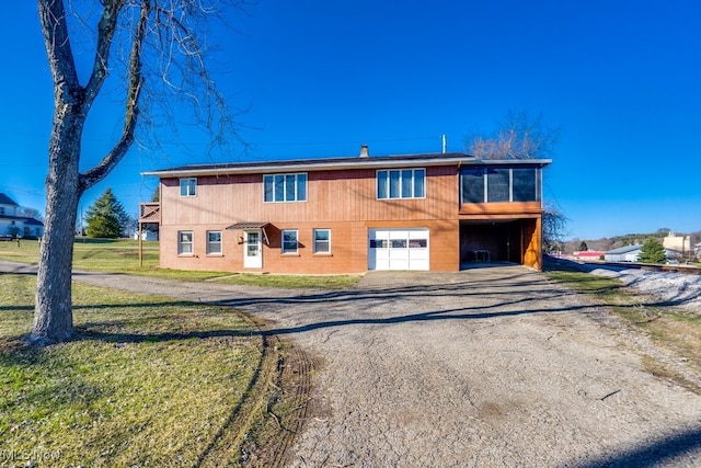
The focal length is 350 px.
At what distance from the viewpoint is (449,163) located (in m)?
15.2

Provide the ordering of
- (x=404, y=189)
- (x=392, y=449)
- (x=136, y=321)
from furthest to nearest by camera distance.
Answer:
(x=404, y=189) > (x=136, y=321) > (x=392, y=449)

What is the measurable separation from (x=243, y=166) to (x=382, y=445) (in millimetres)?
16274

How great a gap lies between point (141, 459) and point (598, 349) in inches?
210

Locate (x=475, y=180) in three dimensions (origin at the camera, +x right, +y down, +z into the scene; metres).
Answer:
(5.46, -2.34, 15.36)

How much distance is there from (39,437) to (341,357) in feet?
9.36

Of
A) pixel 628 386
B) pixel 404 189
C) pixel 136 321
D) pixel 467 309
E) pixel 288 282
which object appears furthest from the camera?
pixel 404 189

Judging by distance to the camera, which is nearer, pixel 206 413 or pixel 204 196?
pixel 206 413

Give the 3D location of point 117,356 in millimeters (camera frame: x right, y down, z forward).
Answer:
(-2743, 1446, 4156)

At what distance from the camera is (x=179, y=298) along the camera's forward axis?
856cm

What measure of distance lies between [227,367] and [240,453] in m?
1.63

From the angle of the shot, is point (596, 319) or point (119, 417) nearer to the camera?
point (119, 417)

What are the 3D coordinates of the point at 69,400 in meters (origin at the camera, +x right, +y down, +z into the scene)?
(-2.43, 1.44, 3.05)

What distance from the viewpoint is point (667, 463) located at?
2.31 m

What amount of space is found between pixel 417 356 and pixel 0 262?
23412mm

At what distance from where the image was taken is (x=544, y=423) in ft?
9.28

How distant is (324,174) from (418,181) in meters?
4.34

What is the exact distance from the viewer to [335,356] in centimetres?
448

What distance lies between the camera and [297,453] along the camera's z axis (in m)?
2.44

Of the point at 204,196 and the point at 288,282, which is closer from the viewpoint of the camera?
the point at 288,282

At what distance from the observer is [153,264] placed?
1970cm

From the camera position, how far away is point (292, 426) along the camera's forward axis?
278cm

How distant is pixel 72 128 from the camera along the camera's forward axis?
4523 millimetres
